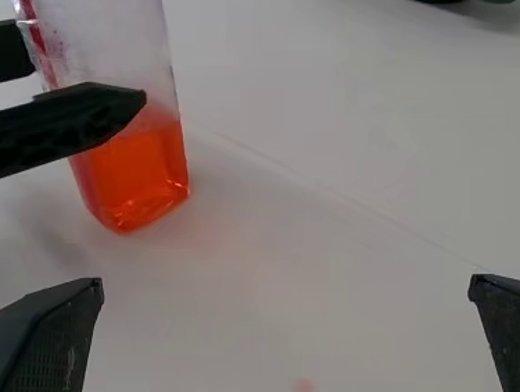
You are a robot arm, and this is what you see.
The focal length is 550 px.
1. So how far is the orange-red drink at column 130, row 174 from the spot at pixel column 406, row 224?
Estimated: 14.2 cm.
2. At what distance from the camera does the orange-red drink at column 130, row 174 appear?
Roughly 27.0 cm.
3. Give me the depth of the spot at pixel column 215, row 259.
Somewhere near 26.6 cm.
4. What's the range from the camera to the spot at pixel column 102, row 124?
23.7 cm, roughly.
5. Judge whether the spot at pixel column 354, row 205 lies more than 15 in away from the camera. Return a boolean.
False
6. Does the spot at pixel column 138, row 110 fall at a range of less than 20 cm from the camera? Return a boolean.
False
